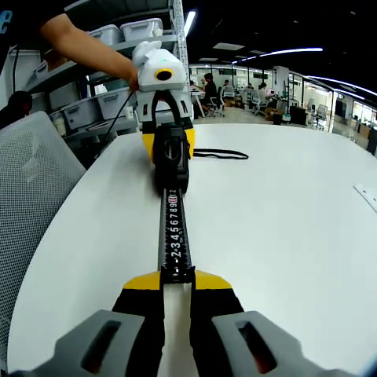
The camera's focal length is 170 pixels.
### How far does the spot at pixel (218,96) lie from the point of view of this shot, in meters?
4.182 meters

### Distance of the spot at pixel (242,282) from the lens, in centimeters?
12.2 centimeters

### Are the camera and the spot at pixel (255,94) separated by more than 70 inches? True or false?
True

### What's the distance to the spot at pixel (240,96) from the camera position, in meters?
5.120 meters

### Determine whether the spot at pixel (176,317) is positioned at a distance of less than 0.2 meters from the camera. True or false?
True

